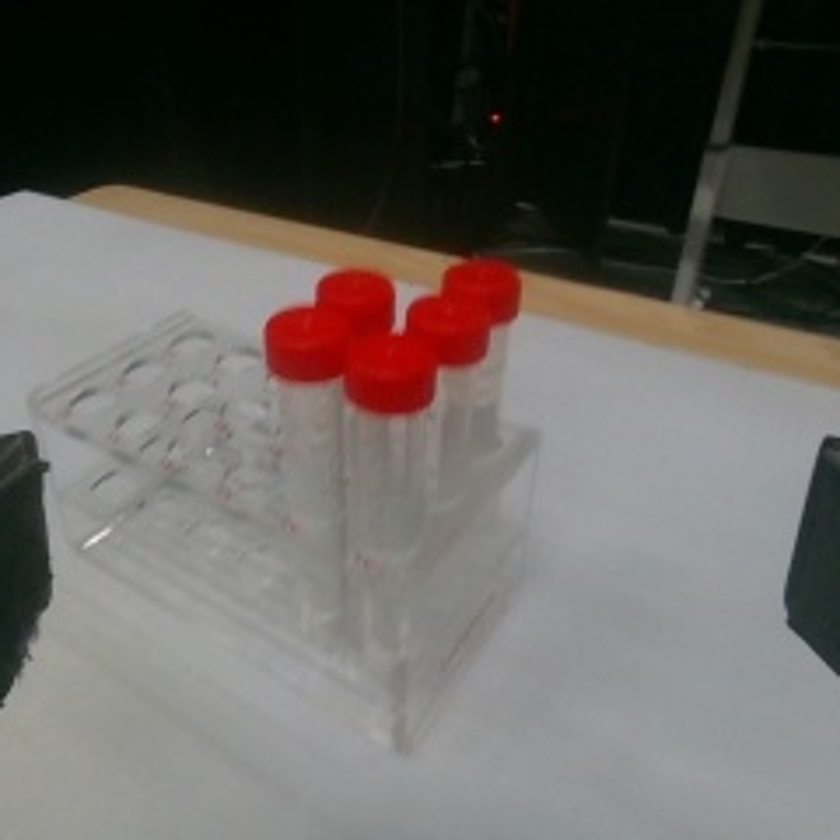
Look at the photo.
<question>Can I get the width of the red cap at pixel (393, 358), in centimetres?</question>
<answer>1.9 centimetres</answer>
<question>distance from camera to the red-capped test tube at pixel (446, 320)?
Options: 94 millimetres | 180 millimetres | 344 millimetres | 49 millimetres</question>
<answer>180 millimetres</answer>
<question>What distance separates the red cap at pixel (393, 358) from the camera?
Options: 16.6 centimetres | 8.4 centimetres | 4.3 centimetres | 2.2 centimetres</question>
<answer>16.6 centimetres</answer>
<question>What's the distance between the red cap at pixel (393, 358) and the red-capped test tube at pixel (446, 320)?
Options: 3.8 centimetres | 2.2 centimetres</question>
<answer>2.2 centimetres</answer>
